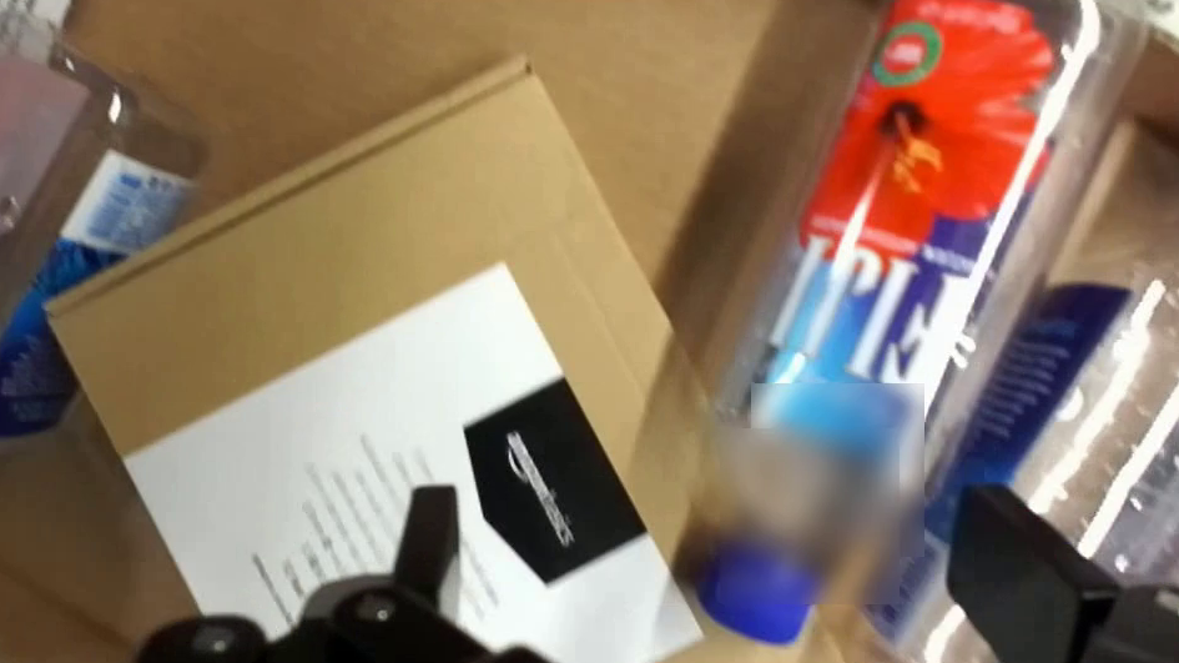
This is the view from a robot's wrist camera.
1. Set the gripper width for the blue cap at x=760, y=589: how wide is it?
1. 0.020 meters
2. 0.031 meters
2
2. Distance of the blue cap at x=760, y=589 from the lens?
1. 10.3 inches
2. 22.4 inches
1
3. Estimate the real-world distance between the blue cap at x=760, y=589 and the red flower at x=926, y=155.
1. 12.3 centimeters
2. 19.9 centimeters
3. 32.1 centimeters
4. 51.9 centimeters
1
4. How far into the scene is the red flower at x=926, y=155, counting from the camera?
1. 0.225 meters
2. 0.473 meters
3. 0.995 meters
1
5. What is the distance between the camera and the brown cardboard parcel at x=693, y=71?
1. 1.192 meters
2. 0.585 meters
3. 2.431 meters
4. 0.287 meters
4
